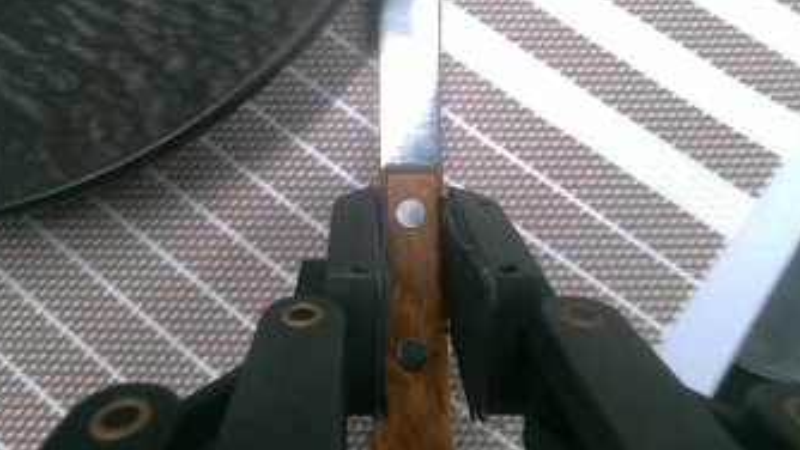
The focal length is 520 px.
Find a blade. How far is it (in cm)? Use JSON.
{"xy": [410, 5], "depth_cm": 10.4}
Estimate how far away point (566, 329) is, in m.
0.064
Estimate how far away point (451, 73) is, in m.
0.116
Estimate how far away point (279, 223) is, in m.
0.114
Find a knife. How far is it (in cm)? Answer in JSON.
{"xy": [413, 424], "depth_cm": 8.5}
